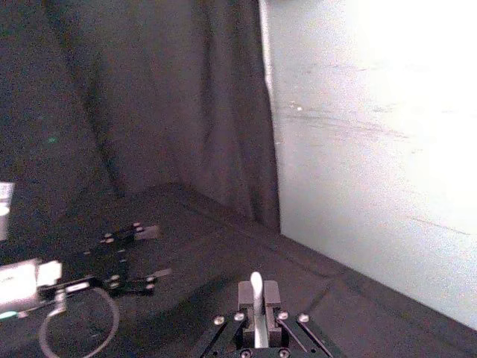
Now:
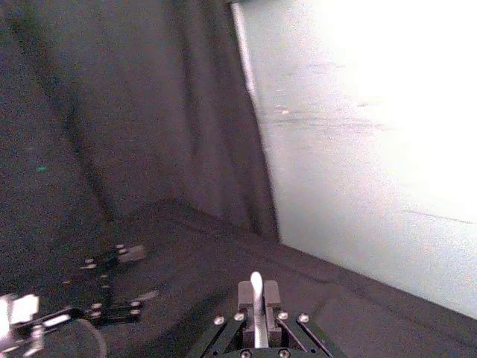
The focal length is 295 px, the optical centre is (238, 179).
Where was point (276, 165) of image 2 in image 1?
[285, 159]
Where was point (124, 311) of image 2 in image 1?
[140, 285]
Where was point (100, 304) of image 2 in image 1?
[118, 276]
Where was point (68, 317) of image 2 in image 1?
[87, 285]
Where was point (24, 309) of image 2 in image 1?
[49, 274]
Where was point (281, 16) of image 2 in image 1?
[307, 13]
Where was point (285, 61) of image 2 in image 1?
[305, 58]
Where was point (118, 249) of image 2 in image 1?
[134, 227]
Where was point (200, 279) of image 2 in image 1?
[205, 262]
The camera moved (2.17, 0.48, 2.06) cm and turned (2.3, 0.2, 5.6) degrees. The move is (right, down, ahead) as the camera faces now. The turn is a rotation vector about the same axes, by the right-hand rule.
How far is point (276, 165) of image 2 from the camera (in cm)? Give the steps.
In image 1: (285, 159)
Lens distortion: small
Corrected for the turn = (285, 159) rotated by (-2.3, -0.2, -5.6) degrees = (282, 166)
Disparity in x = 282 − 276 = 6 px, too small to triangulate
Depth ≈ 90.7 cm
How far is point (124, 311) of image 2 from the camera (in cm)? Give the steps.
In image 1: (140, 285)
Lens distortion: small
Corrected for the turn = (140, 285) rotated by (-2.3, -0.2, -5.6) degrees = (149, 308)
Disparity in x = 149 − 124 = 25 px
Pixels from centre = 149 − 238 = -89 px
Depth = (focal length × move right − pixels from centre × move ahead) / disparity = (295 × 2.17 − (-89) × 2.06) / 25 = (640.15 − (-183.34)) / 25 = 823.49 / 25 = 32.9 cm
